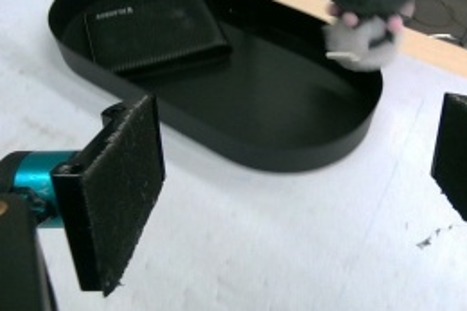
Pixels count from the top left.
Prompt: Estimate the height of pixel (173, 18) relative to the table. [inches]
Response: 0.7 inches

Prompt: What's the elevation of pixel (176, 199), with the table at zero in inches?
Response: 0.0 inches

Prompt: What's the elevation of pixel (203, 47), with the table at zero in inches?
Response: 0.7 inches

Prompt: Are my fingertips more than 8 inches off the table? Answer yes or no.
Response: no

